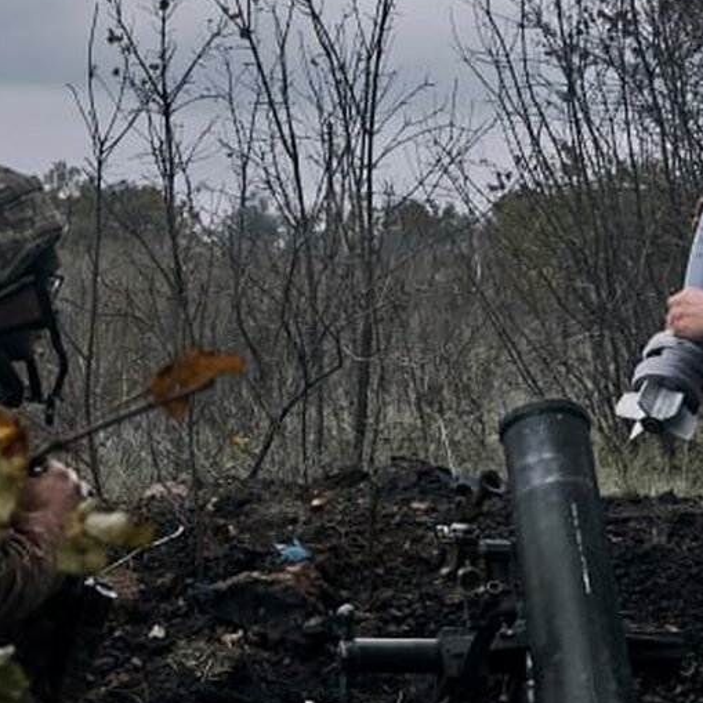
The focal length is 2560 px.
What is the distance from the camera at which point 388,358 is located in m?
12.9

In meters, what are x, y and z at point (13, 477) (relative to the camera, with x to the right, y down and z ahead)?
(-0.28, 0.11, 2.17)

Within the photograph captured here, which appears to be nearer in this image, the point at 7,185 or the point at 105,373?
the point at 7,185

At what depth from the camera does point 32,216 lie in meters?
5.22

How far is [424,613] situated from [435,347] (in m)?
7.18

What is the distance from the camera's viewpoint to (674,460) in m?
11.5

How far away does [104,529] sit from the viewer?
7.28 ft

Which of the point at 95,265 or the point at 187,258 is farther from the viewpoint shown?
the point at 187,258

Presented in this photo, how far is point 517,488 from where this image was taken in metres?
5.68

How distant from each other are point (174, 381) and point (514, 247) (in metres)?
10.9

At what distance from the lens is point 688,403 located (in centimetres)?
538

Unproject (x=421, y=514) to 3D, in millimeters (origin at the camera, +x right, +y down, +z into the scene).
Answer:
(251, 580, 9115)

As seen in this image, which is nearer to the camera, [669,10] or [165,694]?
[165,694]

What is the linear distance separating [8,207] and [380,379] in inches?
307

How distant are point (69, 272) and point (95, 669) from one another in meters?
15.7

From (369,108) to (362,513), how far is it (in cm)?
361

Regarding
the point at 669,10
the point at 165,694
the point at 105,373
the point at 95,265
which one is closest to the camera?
the point at 165,694

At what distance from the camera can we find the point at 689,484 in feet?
36.6

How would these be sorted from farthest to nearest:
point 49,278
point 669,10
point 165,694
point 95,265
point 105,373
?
point 105,373, point 669,10, point 95,265, point 165,694, point 49,278

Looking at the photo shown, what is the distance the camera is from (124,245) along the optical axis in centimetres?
1421

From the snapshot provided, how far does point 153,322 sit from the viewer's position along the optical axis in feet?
42.3

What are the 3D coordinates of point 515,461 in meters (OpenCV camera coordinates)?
(0.37, 0.25, 5.71)

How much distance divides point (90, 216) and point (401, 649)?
53.3 feet
